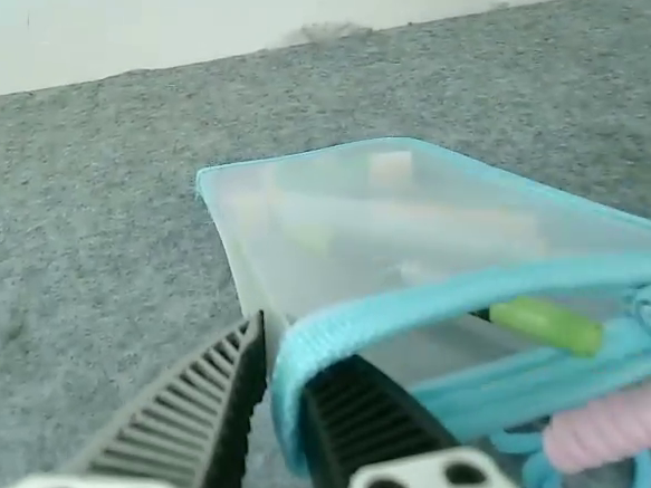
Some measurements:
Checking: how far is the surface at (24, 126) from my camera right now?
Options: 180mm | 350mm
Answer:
350mm
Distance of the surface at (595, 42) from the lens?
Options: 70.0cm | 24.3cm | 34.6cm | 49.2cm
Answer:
34.6cm
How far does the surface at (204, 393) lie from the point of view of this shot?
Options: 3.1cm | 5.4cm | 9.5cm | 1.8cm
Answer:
9.5cm
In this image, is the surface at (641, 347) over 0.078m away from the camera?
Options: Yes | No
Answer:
Yes
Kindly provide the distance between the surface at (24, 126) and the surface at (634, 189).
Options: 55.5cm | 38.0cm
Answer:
38.0cm
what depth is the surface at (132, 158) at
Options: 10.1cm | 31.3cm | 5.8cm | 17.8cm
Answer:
31.3cm
